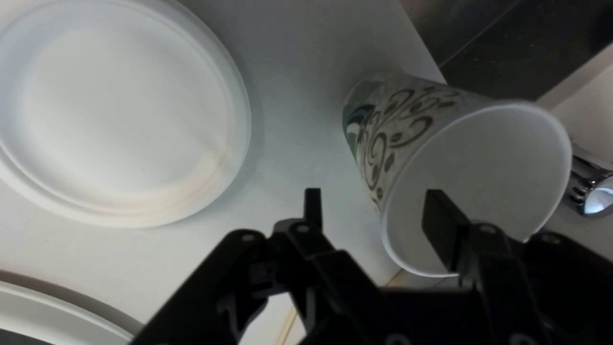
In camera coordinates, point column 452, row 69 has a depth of 434 mm.
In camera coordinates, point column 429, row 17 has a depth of 402 mm.
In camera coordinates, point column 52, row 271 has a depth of 258 mm.
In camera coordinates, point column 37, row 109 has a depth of 201 mm.
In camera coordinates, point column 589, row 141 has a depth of 306 mm.
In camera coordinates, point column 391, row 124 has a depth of 157 mm.
